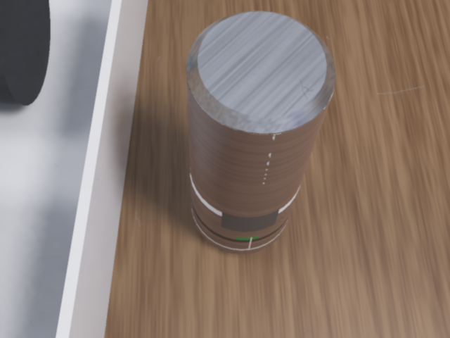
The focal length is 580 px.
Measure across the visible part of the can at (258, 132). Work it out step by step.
Real size ~ 5.0 cm
Opposite edges: (188, 132), (318, 132)
Apparent size = 318 - 188 = 130 px
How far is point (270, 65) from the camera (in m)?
0.201
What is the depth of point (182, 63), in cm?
36.5
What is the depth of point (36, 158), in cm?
32.8
